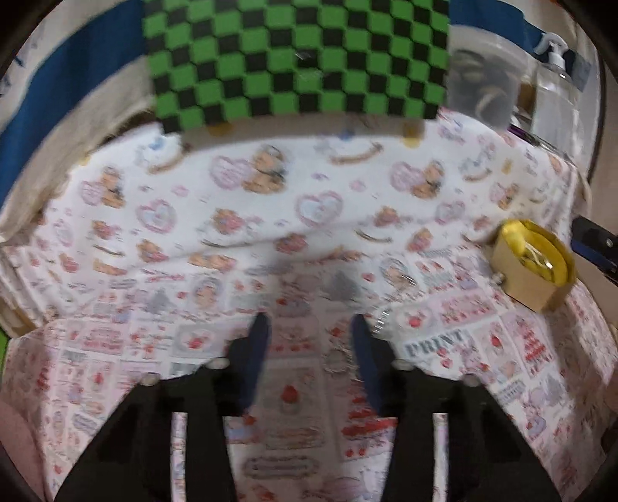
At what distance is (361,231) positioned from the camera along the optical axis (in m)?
0.210

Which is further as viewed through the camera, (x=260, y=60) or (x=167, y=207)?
(x=167, y=207)

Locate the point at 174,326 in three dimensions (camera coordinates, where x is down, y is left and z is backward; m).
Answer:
(0.059, 0.113, -0.174)

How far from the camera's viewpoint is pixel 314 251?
22.1 cm

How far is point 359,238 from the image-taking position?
0.710 ft

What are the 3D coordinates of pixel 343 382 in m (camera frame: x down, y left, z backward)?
(0.085, -0.025, -0.143)

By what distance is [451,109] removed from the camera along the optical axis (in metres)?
0.181

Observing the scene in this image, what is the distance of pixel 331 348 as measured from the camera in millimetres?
163

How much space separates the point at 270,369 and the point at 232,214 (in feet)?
0.386

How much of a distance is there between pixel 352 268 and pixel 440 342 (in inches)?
4.09

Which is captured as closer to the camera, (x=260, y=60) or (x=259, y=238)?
(x=260, y=60)

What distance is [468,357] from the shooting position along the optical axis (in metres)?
0.145

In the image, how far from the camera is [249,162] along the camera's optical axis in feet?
0.489

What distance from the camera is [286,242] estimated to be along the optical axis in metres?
0.210

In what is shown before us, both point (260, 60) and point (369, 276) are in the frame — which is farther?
point (369, 276)

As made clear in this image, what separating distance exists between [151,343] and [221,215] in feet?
0.409

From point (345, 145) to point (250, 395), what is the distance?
0.510ft
